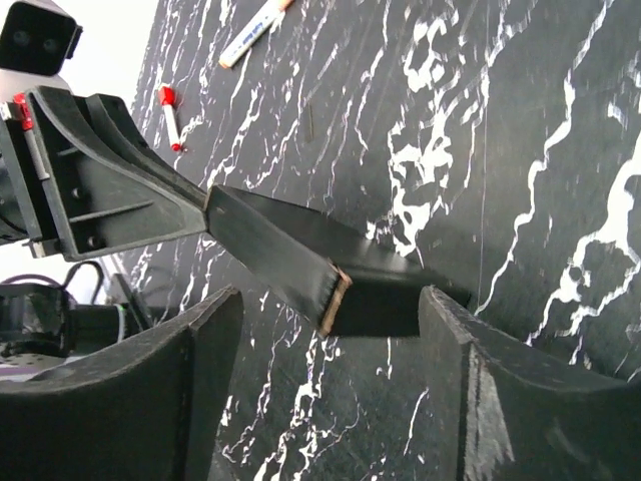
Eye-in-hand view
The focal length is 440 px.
The distance between the lens and the spot at pixel [466, 183] is 21.5 centimetres.
In this photo, of the spot at pixel [162, 96] and the spot at pixel [31, 149], the more distant one is the spot at pixel [162, 96].
The spot at pixel [102, 306] lies at roughly 53.8 centimetres from the camera.
